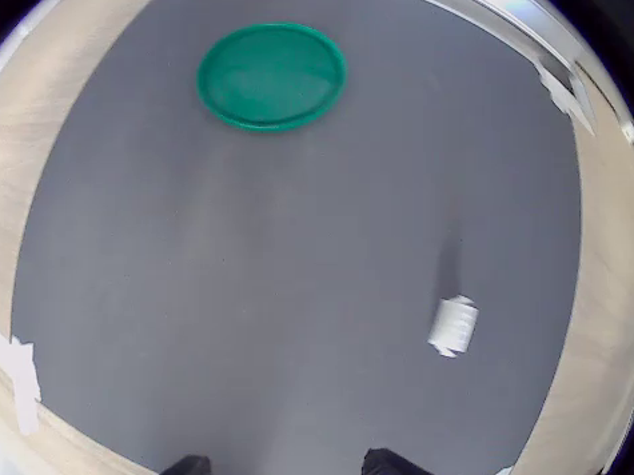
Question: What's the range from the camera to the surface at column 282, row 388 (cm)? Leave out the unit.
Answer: 17.8

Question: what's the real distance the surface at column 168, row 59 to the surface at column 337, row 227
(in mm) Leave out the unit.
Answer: 158

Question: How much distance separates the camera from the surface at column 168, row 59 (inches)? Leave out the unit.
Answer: 7.8

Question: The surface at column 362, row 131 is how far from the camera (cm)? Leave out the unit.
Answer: 19.9

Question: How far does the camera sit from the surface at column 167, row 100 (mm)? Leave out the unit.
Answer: 195

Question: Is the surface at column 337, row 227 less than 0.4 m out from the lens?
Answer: Yes

